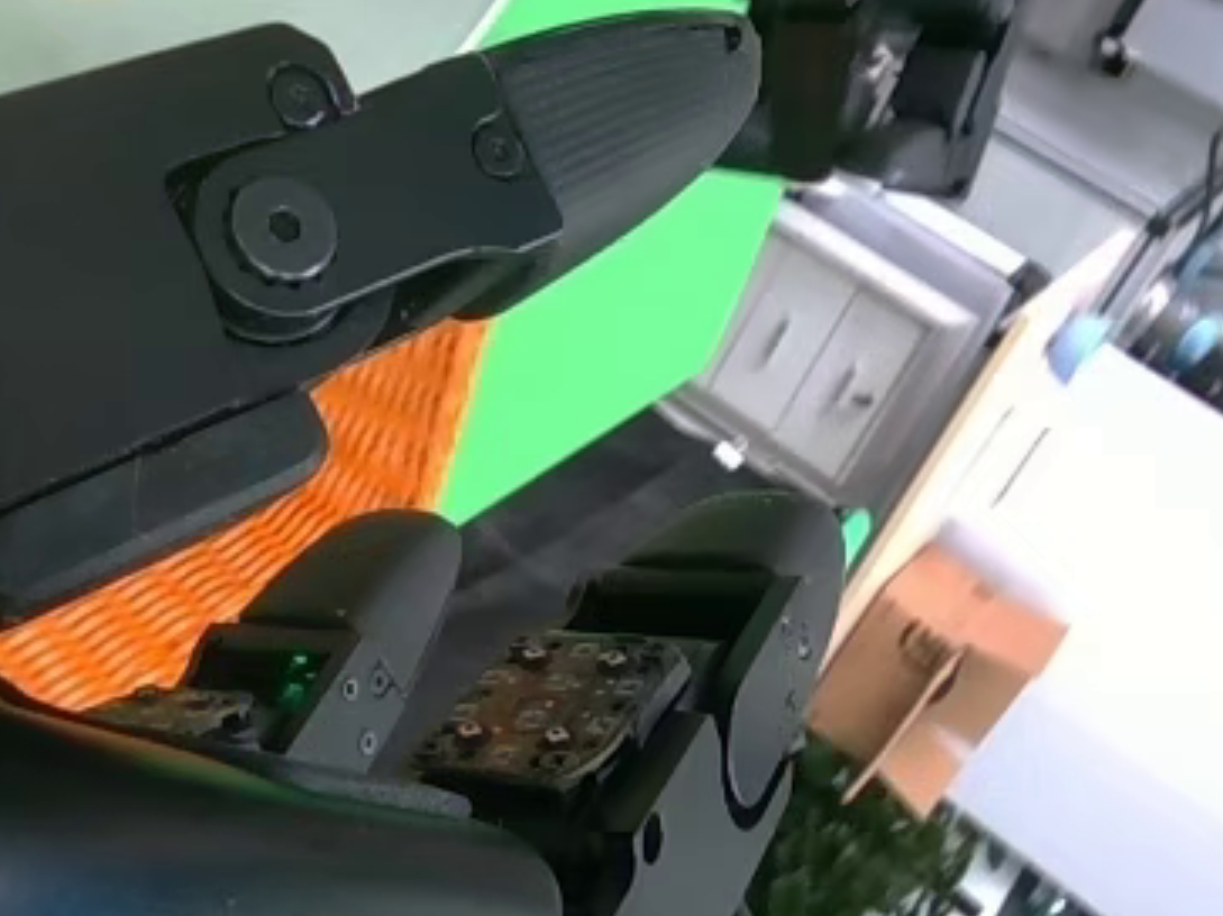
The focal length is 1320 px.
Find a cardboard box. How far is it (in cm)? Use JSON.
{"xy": [941, 655], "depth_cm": 234.6}
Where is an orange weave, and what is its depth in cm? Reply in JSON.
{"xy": [395, 409], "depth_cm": 49.0}
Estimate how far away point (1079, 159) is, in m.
2.270
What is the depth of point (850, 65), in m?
0.332
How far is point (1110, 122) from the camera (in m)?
2.495
